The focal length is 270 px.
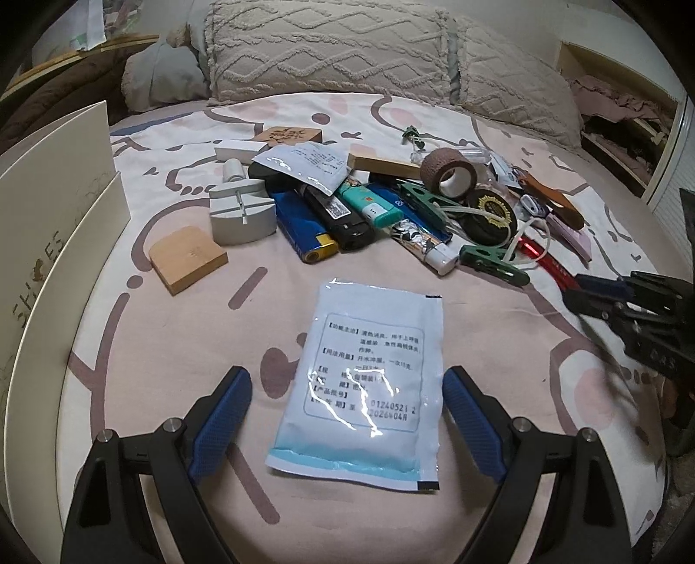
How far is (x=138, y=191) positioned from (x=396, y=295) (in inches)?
10.97

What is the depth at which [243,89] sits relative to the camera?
0.463 m

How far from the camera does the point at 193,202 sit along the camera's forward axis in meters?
0.193

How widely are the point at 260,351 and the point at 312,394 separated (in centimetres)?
3.4

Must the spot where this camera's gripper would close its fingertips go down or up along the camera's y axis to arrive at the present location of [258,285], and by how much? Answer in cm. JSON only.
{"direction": "up", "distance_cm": 4.2}

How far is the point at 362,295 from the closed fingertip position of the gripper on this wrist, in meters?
0.039

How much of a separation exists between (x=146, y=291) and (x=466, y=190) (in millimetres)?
240

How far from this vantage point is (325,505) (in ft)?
0.259

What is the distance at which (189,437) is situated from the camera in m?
0.064

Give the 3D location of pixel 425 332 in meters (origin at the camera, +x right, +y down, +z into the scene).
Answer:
(0.040, 0.017, 0.128)

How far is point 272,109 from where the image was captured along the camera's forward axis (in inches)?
11.99

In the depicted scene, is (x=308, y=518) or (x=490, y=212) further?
(x=490, y=212)

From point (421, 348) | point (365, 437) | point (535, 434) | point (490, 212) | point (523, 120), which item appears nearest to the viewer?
point (535, 434)

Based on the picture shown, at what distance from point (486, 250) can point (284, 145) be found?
0.181 metres

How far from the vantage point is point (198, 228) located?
0.166 metres

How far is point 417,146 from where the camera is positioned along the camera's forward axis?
29.0 centimetres

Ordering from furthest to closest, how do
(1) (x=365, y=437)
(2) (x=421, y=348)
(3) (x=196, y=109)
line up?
1. (3) (x=196, y=109)
2. (2) (x=421, y=348)
3. (1) (x=365, y=437)

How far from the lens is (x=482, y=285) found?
152 mm

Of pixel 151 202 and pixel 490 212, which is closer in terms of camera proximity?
pixel 490 212

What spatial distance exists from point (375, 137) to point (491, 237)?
21.6 cm

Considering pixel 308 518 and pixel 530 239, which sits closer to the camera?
pixel 308 518

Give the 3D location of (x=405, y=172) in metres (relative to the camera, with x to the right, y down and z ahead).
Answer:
(0.053, -0.108, 0.207)

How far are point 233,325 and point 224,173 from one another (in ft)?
0.483

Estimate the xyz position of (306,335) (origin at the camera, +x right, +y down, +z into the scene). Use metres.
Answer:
(-0.018, 0.018, 0.128)

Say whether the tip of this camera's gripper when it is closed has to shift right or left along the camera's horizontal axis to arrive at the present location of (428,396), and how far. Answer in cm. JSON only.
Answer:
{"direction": "right", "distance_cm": 3.7}

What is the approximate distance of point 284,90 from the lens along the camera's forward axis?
496mm

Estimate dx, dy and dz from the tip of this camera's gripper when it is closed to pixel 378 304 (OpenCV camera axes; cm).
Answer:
(1.8, -3.2, 0.6)
